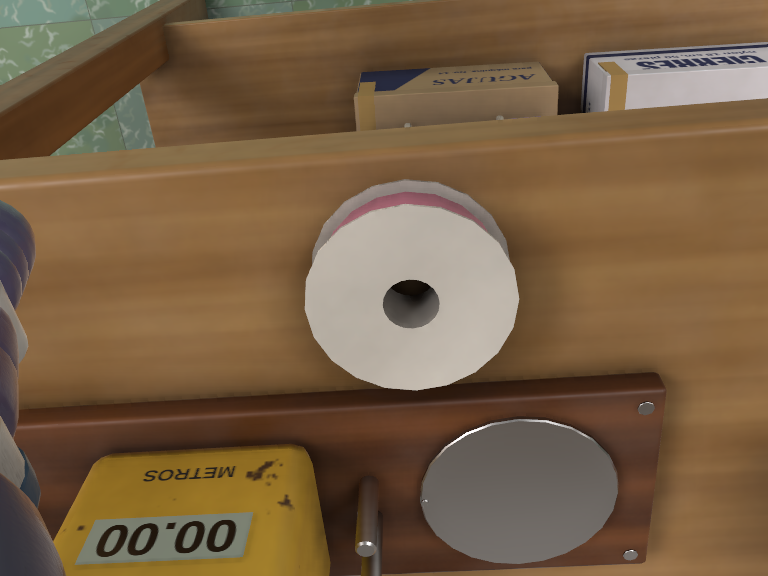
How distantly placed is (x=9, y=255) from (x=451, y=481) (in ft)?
0.93

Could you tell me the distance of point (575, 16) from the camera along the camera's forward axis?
2.837 ft

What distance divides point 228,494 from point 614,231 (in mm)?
207

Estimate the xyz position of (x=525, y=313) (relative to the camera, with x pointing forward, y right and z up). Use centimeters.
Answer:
(34.3, 6.6, -1.2)

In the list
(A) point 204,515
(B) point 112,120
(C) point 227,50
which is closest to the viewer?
(A) point 204,515

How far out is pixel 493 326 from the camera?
12.35 inches

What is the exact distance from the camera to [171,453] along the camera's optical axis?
1.178 feet

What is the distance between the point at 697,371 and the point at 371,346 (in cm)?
16.2

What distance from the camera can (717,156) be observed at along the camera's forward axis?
304 mm

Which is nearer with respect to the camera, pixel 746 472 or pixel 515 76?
pixel 746 472

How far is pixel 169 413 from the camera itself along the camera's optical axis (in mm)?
361

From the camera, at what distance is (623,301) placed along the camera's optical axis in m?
0.34

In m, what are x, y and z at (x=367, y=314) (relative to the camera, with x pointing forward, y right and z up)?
(0.312, -0.007, -0.011)

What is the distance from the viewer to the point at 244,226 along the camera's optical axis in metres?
0.32

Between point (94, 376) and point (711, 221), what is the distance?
298 millimetres

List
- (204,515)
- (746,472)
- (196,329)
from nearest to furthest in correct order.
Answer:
(204,515) → (196,329) → (746,472)

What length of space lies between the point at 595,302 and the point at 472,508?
0.408ft

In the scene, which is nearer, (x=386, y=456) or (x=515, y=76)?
(x=386, y=456)

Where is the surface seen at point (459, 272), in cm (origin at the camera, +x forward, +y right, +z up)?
(30.1, 3.1, 0.6)

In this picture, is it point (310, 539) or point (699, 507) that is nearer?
point (310, 539)

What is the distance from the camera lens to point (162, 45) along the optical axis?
2.875 ft

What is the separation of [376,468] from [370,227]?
13.9 centimetres

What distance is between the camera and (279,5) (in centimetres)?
107.4
